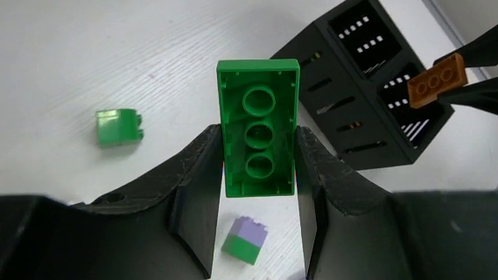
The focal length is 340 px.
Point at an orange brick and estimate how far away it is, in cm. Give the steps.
Location: (447, 75)
Edge pixels: (409, 95), (464, 66)
Size in pixels = √((464 − 409)² + (95 − 66)²) = 62 px
Real size ≈ 6.3 cm
Depth = focal length × real size / size in pixels = 340 × 6.3 / 62 = 34.5 cm
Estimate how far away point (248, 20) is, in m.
0.481
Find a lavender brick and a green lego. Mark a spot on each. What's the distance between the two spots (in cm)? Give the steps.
Lavender brick: pixel (245, 228), depth ≈ 37.4 cm
Green lego: pixel (258, 90), depth ≈ 13.6 cm
Difference across the image ≈ 15.0 cm
Depth difference = 37.4 − 13.6 = 23.8 cm
Distance = √(difference across the image² + depth difference²) = √(15.0² + 23.8²) = 28.1 cm
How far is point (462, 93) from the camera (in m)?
0.312
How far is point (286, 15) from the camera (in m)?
0.511
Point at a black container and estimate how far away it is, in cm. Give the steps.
Location: (385, 126)
Edge pixels: (317, 19), (415, 160)
Size in pixels = √((415 − 317)² + (160 − 19)²) = 172 px
Real size ≈ 18.4 cm
Depth = focal length × real size / size in pixels = 340 × 18.4 / 172 = 36.4 cm
